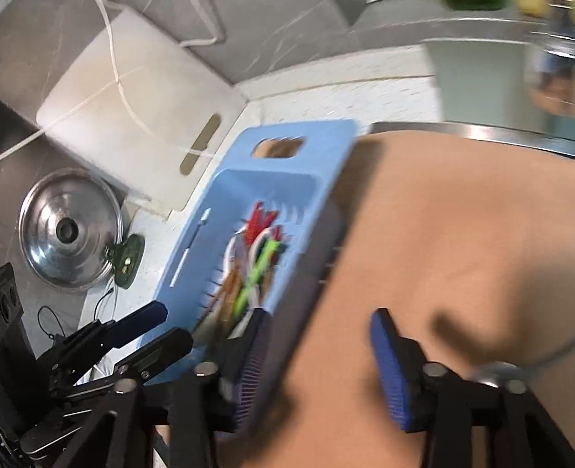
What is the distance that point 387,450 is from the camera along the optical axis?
150 mm

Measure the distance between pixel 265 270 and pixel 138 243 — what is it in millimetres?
424

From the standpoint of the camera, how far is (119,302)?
56.3 cm

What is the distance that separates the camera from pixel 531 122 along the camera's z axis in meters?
0.19

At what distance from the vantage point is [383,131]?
0.31 m

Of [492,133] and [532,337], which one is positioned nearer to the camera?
[532,337]

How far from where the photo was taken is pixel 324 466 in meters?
0.17

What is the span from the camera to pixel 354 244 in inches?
9.69

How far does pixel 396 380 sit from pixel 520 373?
0.13 m

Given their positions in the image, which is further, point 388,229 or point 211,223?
point 211,223

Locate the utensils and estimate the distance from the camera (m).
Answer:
(250, 263), 0.316 m

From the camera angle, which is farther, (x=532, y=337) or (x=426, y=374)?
(x=532, y=337)

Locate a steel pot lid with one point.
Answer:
[67,228]

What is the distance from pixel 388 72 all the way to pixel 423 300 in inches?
12.81

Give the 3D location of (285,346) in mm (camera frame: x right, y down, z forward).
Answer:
(-3, 99, 235)

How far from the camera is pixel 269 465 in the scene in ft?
0.65

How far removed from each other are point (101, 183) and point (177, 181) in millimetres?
289

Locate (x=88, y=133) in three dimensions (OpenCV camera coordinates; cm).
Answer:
(-35.1, -17.4, 37.6)

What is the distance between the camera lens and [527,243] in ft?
0.49
